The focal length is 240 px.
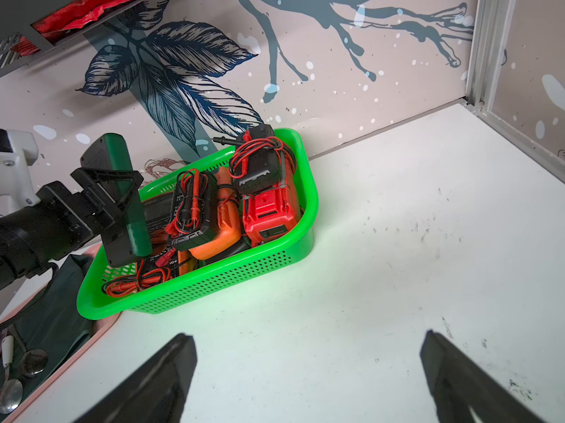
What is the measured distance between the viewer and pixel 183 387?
10.0cm

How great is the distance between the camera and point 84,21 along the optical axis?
279 mm

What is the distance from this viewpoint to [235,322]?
354mm

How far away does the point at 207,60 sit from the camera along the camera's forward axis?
0.459 metres

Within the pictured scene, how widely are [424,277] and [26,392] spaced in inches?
24.88

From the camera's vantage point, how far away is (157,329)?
40.3cm

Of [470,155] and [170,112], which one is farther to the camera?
[170,112]

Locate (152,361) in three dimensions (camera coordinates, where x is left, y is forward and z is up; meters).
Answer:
(0.042, 0.083, -0.046)

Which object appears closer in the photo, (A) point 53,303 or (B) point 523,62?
(B) point 523,62

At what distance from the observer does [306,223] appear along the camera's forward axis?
0.947 feet

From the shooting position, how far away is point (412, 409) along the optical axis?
22.0cm

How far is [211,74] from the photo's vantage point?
0.475 metres

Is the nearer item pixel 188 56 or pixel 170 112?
pixel 188 56

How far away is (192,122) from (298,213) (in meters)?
0.337

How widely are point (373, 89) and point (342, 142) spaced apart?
12.2 cm

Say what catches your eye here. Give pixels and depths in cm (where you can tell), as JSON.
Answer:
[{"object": "table", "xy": [442, 257], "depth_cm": 29.1}, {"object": "basket", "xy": [221, 281]}]

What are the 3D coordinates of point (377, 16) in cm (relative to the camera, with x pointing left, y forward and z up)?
(-17.6, 41.8, 33.6)

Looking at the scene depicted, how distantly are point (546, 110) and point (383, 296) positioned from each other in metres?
0.406
